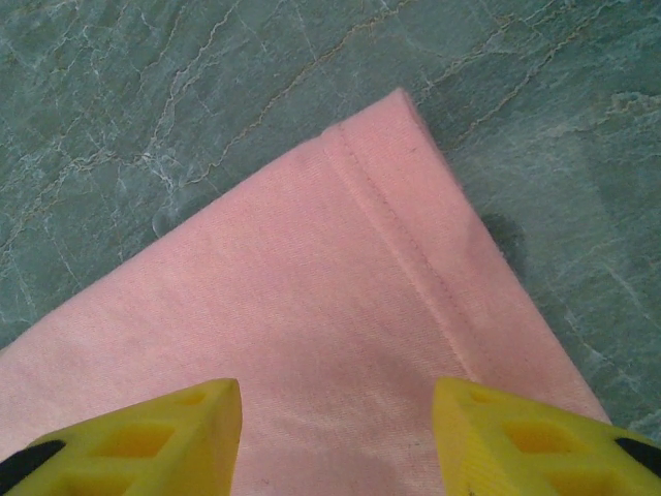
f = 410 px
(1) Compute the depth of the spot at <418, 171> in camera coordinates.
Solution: Around 9.7 cm.
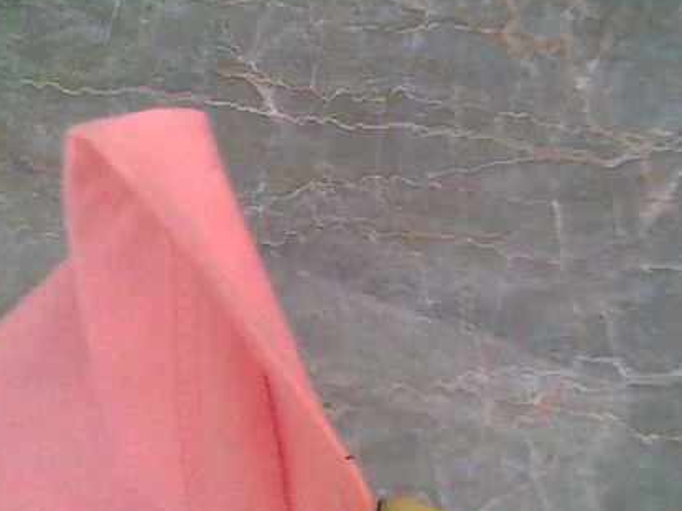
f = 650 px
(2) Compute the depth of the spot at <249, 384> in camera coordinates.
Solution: Around 17.6 cm.
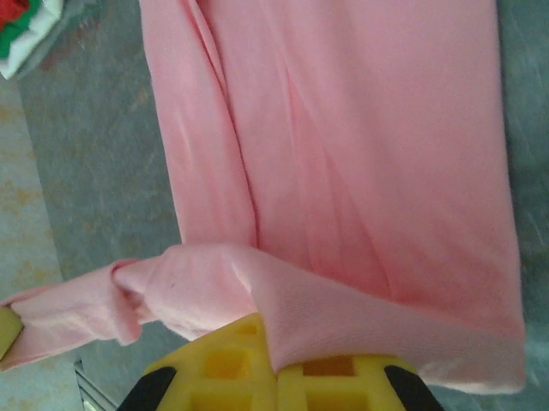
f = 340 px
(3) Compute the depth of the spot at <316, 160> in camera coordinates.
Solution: Around 17.8 cm.
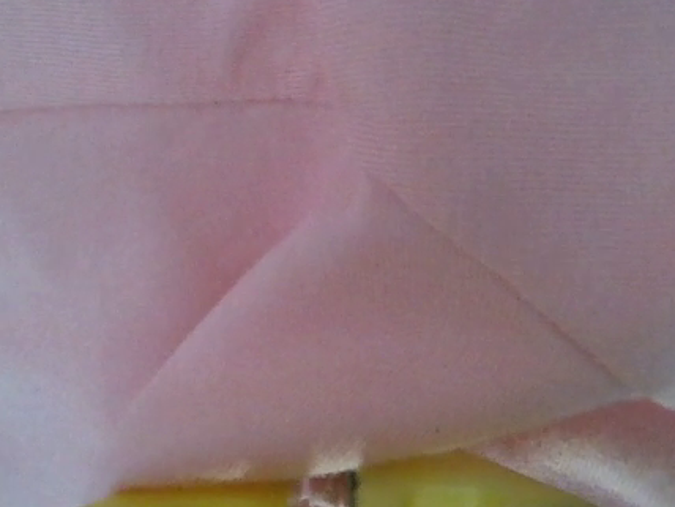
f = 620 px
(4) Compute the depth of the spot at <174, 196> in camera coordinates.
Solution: Around 10.4 cm.
